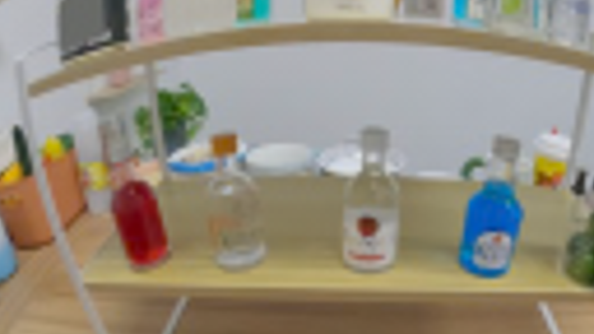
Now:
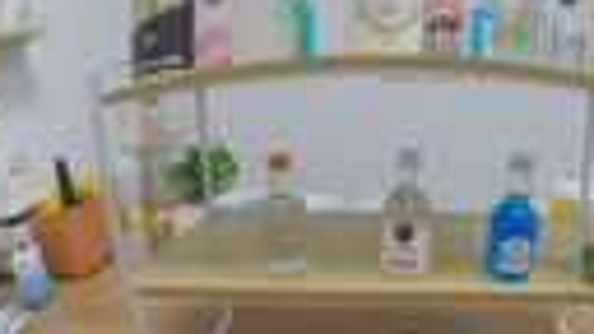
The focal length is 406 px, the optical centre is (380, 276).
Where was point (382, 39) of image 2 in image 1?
[344, 1]
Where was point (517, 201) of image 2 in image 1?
[498, 189]
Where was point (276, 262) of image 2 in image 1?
[227, 254]
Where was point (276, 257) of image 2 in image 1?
[226, 249]
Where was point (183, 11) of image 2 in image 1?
out of view
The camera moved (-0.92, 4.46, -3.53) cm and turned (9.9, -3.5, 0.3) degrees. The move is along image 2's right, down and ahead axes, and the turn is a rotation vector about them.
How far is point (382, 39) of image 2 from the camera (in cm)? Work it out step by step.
Match in image 1: (344, 1)
Lens distortion: too large to triangulate
Depth by eye ≈ 23.7 cm
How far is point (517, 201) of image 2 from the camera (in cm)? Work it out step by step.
Match in image 1: (498, 189)
Lens distortion: too large to triangulate
Depth by eye ≈ 29.7 cm
